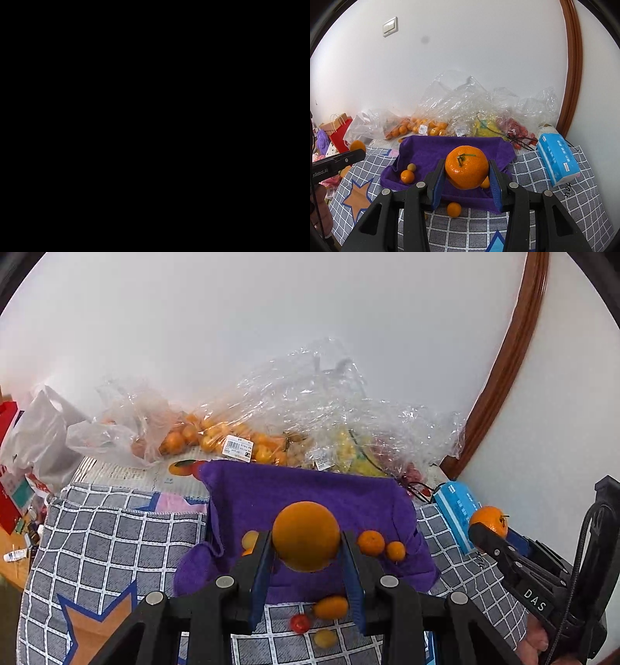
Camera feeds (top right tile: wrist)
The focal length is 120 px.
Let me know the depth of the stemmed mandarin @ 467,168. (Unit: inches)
3.8 in
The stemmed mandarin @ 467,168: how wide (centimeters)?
3.9 cm
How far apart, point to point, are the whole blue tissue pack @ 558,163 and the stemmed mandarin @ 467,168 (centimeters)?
26.8 cm
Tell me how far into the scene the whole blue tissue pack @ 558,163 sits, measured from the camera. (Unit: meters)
0.228 m
